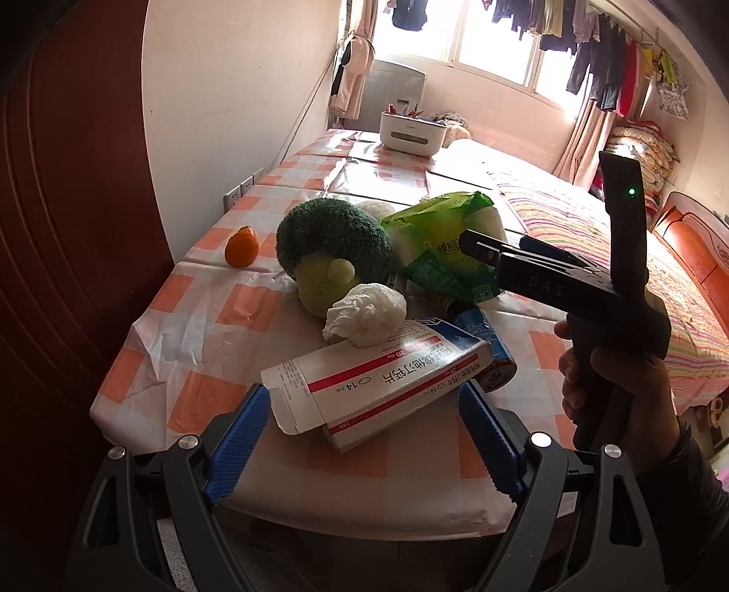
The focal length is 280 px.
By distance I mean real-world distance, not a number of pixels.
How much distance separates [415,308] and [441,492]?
18.7cm

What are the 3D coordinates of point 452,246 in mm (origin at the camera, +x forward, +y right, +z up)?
(245, 81, 58)

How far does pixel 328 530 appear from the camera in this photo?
0.144m

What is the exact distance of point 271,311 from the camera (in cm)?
26.2

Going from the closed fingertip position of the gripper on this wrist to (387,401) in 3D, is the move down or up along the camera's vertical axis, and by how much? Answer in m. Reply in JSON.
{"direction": "down", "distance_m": 0.022}

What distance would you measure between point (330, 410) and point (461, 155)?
1.081 meters

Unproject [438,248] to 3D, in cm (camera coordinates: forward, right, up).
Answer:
(25.2, 7.0, 5.7)

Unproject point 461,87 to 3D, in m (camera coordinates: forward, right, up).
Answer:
(1.864, 0.896, 2.049)

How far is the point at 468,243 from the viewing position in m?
0.194

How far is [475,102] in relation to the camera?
193.5 cm

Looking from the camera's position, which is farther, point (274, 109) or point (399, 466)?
point (274, 109)

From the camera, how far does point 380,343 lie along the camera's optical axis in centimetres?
20.2

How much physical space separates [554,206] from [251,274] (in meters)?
0.903

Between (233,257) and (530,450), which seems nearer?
(530,450)

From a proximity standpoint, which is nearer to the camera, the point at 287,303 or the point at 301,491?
the point at 301,491

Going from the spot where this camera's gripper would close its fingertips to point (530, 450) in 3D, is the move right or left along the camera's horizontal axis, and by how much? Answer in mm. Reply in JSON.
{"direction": "right", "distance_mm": 51}

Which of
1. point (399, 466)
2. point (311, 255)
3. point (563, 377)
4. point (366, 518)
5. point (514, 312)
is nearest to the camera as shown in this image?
point (366, 518)

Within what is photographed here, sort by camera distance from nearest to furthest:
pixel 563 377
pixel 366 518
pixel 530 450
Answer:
1. pixel 530 450
2. pixel 366 518
3. pixel 563 377

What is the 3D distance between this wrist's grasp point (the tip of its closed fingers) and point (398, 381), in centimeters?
5.0

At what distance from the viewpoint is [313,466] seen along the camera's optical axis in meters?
0.171

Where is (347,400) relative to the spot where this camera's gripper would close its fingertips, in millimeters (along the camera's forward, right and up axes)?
(35, -10, -21)

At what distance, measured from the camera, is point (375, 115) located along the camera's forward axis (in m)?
1.746

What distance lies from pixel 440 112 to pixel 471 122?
1.030ft

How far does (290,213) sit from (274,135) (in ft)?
2.784

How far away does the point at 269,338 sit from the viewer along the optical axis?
24.0cm

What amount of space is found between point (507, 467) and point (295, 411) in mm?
124

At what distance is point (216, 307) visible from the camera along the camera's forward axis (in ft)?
0.834
